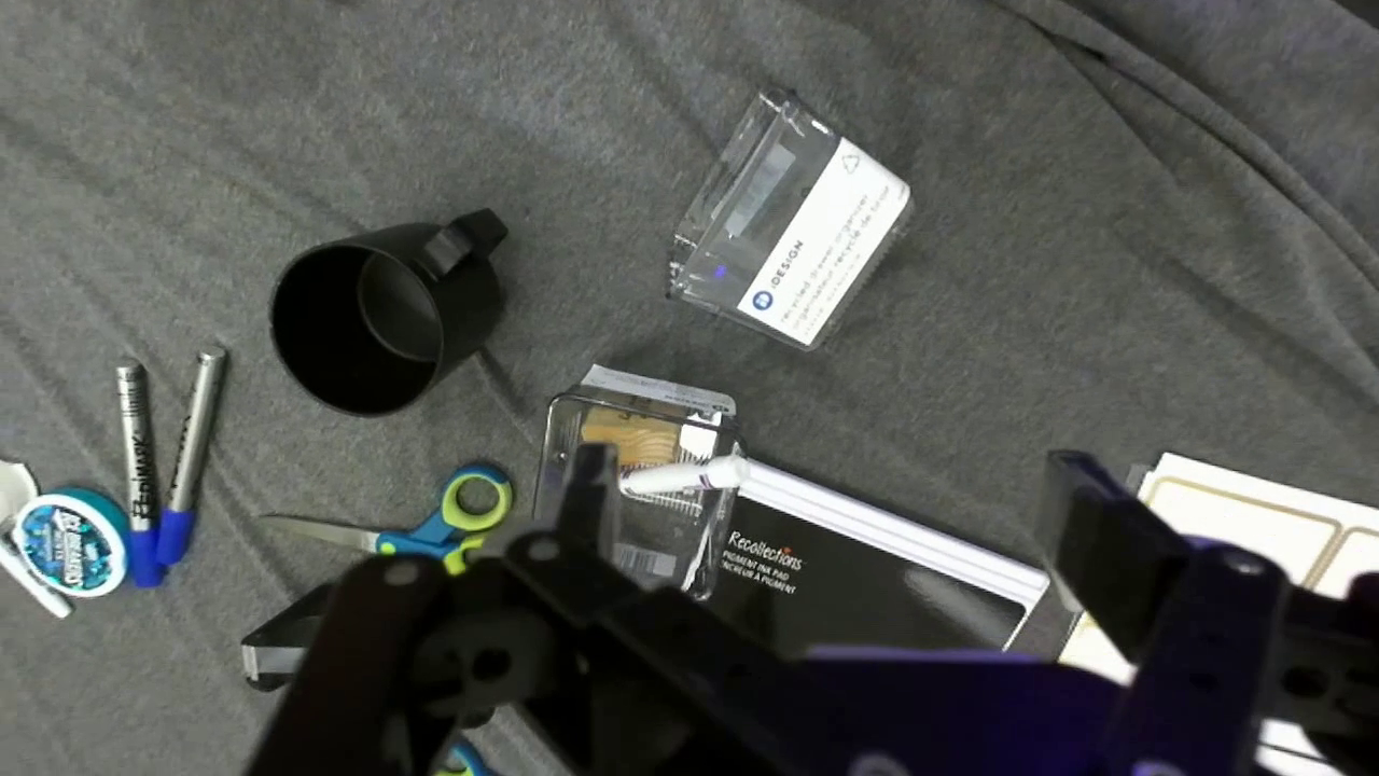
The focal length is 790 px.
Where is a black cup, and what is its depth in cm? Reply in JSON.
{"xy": [385, 298], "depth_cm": 45.0}
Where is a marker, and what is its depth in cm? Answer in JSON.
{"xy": [179, 513], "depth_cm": 53.8}
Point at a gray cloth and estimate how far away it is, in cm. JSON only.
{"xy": [1117, 305], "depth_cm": 41.9}
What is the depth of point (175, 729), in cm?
62.4
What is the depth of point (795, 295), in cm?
35.3
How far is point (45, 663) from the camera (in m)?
0.618
